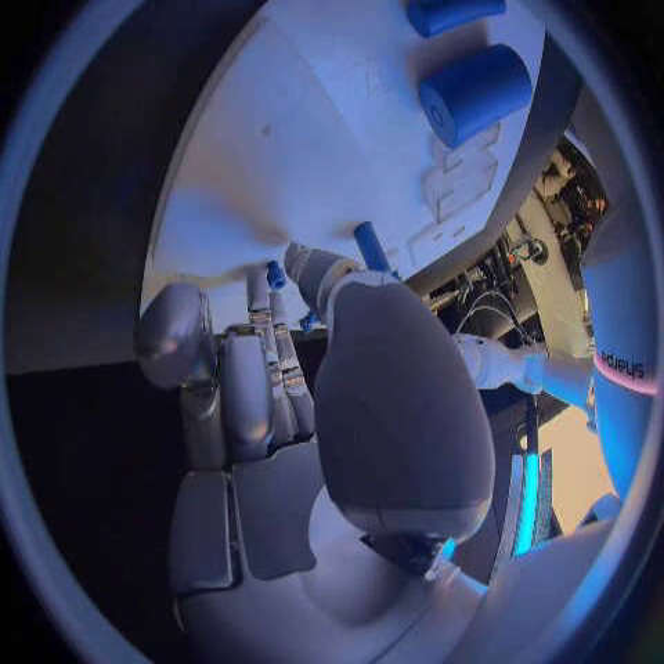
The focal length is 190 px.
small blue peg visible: true
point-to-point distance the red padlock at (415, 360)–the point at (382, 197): no red padlock in this image
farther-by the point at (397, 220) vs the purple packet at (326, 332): not in view
